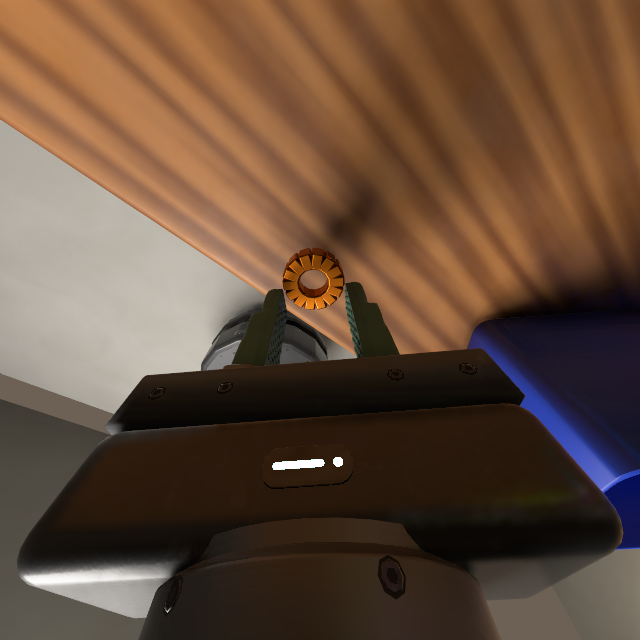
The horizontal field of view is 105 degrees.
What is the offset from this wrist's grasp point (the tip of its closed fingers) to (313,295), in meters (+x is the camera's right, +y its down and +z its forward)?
(-0.001, -0.002, -0.001)

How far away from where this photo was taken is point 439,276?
0.648 feet

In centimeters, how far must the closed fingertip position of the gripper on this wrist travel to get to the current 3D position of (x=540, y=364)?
16.3

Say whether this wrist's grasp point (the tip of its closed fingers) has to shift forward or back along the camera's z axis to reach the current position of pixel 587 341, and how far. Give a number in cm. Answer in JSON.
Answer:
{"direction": "forward", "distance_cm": 2.1}

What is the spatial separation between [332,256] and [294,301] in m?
0.039

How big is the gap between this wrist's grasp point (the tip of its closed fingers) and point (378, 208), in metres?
0.077

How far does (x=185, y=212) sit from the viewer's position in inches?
6.57

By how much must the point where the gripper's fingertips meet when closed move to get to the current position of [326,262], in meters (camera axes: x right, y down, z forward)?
(0.007, -0.021, -0.015)

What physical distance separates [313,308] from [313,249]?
3.9cm

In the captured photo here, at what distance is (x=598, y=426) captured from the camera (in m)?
0.131

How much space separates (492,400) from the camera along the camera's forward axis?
6.2cm

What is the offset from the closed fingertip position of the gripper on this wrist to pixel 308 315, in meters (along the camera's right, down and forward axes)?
(-0.007, 0.010, 0.052)

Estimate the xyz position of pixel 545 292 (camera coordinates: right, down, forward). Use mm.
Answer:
(193, -24, 208)

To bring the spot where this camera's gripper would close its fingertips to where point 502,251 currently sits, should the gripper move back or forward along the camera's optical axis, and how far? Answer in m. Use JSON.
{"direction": "forward", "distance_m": 0.024}

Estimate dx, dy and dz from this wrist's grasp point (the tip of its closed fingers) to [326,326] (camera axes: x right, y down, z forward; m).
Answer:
(0.009, 0.020, 0.059)

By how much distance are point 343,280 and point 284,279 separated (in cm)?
3.8

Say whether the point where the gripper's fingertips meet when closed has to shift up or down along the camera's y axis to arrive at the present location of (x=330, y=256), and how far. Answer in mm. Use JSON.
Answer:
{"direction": "up", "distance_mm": 25}

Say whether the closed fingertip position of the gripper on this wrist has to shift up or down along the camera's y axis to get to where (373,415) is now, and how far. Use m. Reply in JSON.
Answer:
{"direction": "down", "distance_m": 0.038}

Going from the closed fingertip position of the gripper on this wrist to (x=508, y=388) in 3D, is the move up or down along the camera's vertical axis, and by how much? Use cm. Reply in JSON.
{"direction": "down", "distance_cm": 3.2}

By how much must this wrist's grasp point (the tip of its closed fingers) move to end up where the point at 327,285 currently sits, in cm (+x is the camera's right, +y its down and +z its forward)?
(0.8, -0.8, -0.5)
